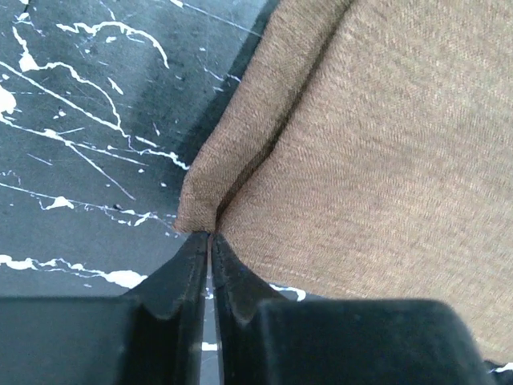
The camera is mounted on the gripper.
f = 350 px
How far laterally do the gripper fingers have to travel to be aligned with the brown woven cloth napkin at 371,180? 71 mm right
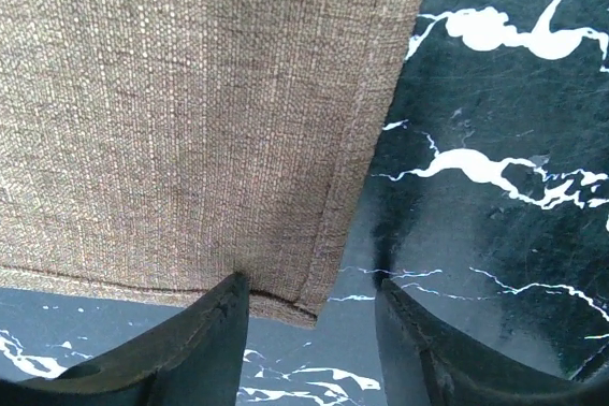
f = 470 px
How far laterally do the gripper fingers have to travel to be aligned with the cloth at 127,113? 44 mm left
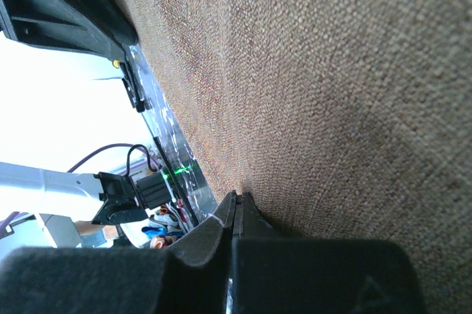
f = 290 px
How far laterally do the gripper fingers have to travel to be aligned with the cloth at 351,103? 27 mm right
